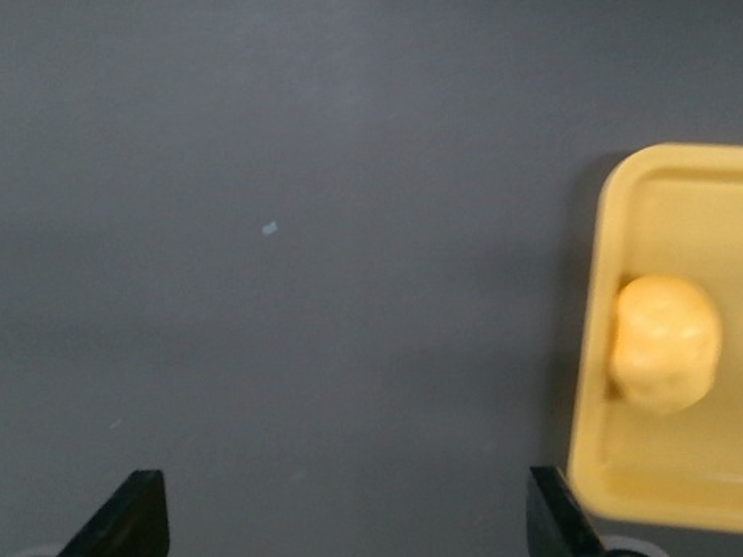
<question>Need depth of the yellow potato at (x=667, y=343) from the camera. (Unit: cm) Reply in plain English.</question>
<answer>Along the camera's viewing axis, the yellow potato at (x=667, y=343) is 38.1 cm out.</answer>
